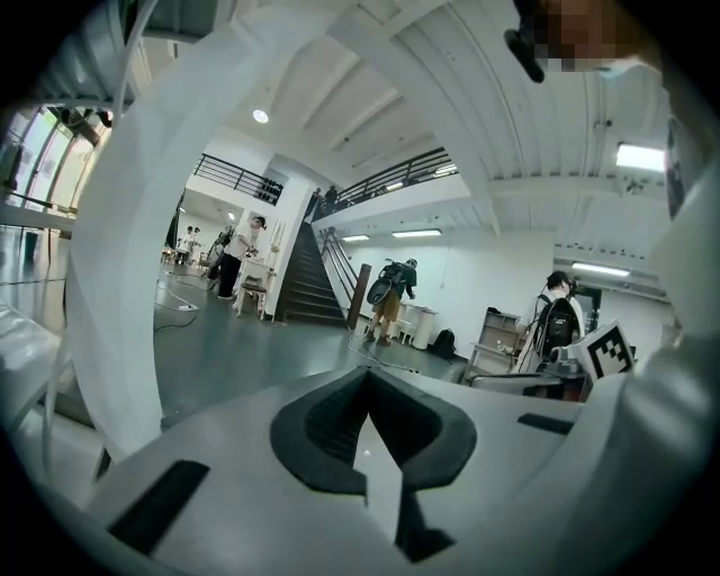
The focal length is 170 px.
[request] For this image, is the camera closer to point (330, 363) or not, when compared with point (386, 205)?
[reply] Yes
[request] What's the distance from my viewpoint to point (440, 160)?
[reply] 2.8 metres
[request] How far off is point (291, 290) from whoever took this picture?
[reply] 2.9 metres
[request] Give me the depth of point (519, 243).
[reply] 2.3 metres
